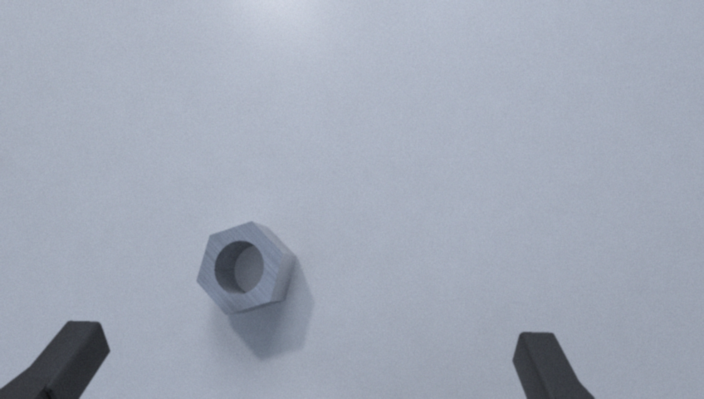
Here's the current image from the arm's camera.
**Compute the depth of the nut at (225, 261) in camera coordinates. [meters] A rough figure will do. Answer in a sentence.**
From where the picture was taken, the nut at (225, 261) is about 0.14 meters away.

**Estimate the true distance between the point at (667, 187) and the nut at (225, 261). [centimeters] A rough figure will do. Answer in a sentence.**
The point at (667, 187) and the nut at (225, 261) are 14 centimeters apart.

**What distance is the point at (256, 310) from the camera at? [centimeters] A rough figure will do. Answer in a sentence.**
From the lens, the point at (256, 310) is about 14 centimeters away.

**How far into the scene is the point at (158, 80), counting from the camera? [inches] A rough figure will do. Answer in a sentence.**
The point at (158, 80) sits 7 inches from the camera.

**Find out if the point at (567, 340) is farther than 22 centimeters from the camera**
No.

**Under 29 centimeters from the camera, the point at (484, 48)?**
Yes.

